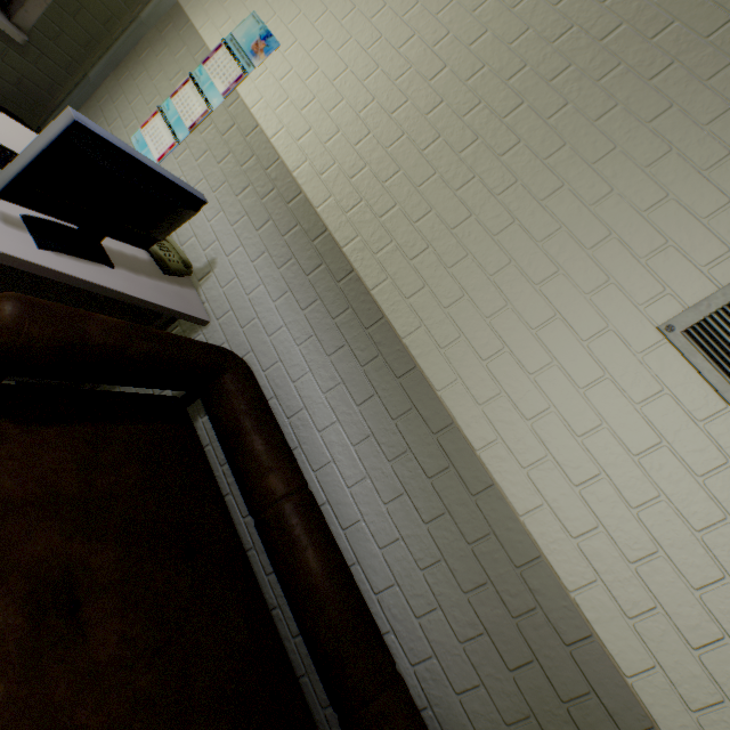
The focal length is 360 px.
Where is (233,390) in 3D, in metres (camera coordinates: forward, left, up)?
(1.53, 0.55, -0.11)

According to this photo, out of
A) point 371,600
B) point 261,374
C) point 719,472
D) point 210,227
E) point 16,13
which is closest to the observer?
point 719,472

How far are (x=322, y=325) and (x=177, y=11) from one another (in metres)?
2.28

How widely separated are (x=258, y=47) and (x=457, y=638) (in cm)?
284

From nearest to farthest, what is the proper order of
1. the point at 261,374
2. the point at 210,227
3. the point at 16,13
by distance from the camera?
the point at 261,374 → the point at 210,227 → the point at 16,13

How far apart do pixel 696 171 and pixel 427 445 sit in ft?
4.15

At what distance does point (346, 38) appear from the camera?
1.75 m

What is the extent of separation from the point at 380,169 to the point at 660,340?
124 centimetres

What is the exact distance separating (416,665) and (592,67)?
2233 mm

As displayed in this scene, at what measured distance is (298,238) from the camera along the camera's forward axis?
5.53 feet

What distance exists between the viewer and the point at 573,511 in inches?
46.1

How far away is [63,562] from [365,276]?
1355 mm

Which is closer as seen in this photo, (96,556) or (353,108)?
(96,556)

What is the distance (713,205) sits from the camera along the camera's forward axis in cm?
116

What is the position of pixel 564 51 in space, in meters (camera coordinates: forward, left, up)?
(1.38, -0.75, 1.19)

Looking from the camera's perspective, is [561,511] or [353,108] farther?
[353,108]

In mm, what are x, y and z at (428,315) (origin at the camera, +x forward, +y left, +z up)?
(1424, -247, 194)

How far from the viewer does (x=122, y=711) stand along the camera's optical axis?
3.05 ft

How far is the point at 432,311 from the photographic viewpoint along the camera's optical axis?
1.42 meters

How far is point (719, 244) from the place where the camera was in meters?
1.14

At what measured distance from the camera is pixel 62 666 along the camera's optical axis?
89 centimetres

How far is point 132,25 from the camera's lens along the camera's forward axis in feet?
7.44

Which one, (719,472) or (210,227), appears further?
(210,227)
